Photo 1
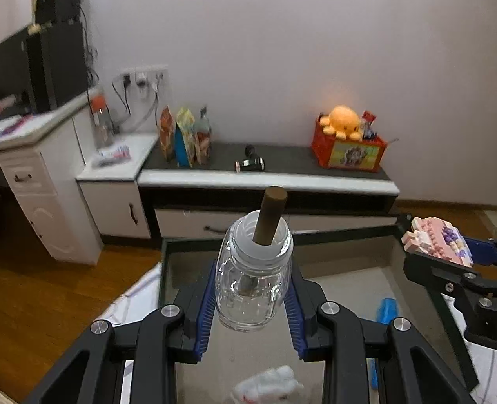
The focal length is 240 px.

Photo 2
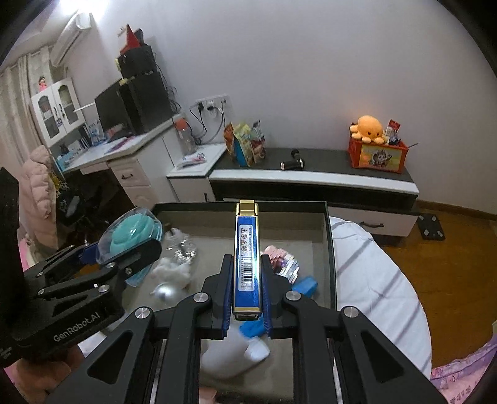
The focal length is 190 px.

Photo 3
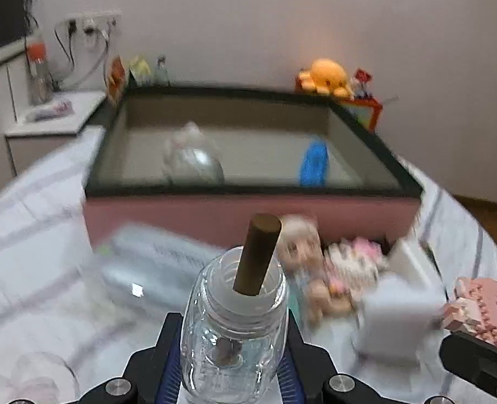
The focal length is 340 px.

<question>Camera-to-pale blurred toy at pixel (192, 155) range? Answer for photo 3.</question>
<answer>Depth: 275 mm.</answer>
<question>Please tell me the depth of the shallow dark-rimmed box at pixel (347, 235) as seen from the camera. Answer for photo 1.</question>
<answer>Its depth is about 260 mm.</answer>
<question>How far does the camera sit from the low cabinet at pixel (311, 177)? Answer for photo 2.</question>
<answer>The camera is 894 mm from the low cabinet at pixel (311, 177).</answer>
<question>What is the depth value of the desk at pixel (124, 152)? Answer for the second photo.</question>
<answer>I'd estimate 872 mm.</answer>
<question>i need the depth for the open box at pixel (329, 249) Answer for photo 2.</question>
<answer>About 203 mm from the camera.</answer>
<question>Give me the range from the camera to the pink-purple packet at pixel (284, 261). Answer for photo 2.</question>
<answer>220 mm.</answer>
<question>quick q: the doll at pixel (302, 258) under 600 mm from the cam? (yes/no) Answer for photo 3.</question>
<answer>yes</answer>
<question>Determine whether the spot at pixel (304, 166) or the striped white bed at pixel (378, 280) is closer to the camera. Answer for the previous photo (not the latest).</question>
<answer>Looks like the striped white bed at pixel (378, 280).</answer>
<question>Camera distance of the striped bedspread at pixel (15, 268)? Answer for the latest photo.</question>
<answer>About 206 mm from the camera.</answer>
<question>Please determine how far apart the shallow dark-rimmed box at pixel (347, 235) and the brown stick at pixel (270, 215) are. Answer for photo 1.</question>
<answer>Close to 218 mm.</answer>
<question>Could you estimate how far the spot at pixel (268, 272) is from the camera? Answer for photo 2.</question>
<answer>It's roughly 96 mm from the lens.</answer>
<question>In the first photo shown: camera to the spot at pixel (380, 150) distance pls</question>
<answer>Looks like 1025 mm.</answer>
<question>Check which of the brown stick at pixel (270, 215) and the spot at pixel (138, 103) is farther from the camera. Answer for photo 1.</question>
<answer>The spot at pixel (138, 103) is further.</answer>
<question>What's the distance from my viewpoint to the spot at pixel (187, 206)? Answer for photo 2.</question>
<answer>That's 298 mm.</answer>
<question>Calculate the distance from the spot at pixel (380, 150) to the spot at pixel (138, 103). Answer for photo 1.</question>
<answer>approx 1196 mm</answer>
